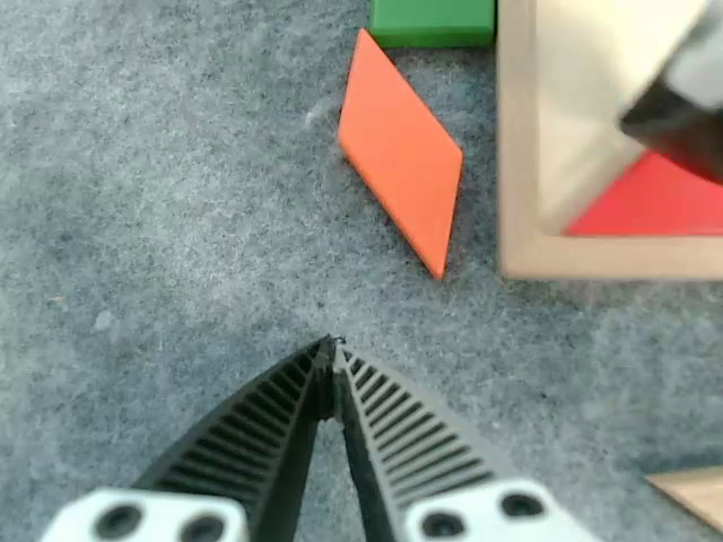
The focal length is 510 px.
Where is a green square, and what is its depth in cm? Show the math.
Location: (402, 23)
Edges: (371, 23), (494, 23)
Size in the image = 494 − 371 = 123 px
Real size ≈ 3.4 cm
Distance from the camera = focal length × real size / size in the image = 510 × 3.4 / 123 = 14.1 cm
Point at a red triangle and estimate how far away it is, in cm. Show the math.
Location: (656, 198)
Edges: (644, 155), (644, 235)
Size in the image = 235 − 155 = 80 px
Real size ≈ 2.0 cm
Distance from the camera = focal length × real size / size in the image = 510 × 2.0 / 80 = 12.8 cm
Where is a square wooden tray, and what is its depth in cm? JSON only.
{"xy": [576, 59], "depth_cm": 14.1}
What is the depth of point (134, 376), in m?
0.15
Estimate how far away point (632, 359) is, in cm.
12.8
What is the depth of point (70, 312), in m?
0.15
